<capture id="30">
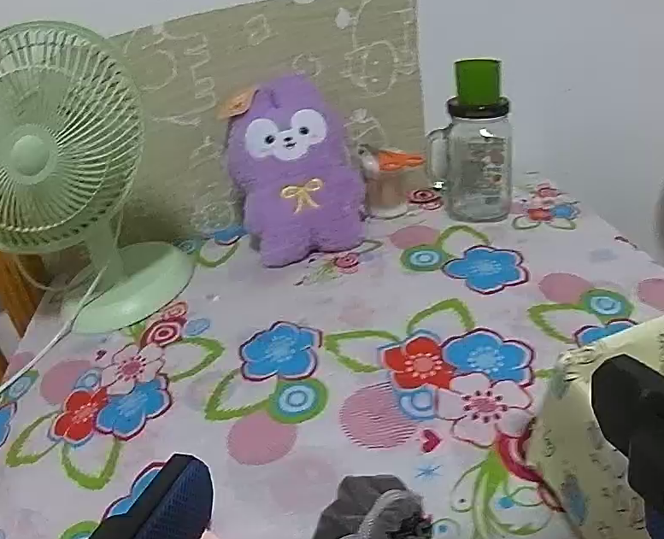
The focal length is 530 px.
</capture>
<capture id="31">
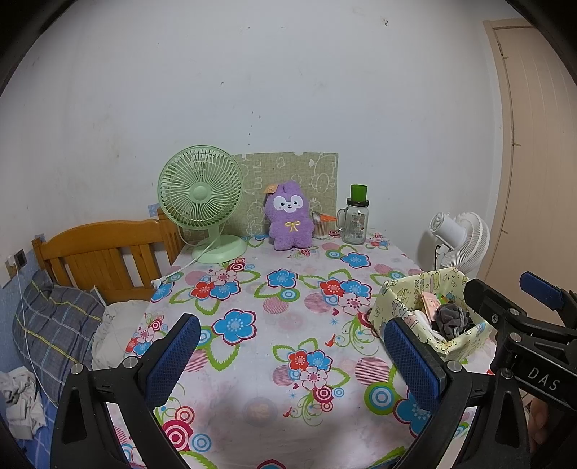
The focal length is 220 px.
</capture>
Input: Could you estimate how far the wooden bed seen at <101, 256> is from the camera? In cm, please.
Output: 66 cm.
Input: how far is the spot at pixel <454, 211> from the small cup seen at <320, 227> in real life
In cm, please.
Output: 74 cm.
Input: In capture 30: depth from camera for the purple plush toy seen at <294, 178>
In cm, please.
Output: 56 cm.
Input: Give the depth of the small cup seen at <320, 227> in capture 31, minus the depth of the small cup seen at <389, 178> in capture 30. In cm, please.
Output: 10 cm.
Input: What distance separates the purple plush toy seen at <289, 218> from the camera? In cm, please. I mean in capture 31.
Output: 65 cm.
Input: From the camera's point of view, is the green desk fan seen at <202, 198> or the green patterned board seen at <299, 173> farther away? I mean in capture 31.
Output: The green patterned board.
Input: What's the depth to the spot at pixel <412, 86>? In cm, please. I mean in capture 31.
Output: 59 cm.
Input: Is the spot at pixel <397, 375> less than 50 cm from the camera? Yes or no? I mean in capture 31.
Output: Yes.
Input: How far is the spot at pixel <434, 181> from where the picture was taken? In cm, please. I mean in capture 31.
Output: 79 cm.
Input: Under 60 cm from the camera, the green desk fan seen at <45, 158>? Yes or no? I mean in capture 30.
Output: Yes.
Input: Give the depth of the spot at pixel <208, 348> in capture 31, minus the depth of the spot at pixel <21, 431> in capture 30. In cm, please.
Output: -7 cm.
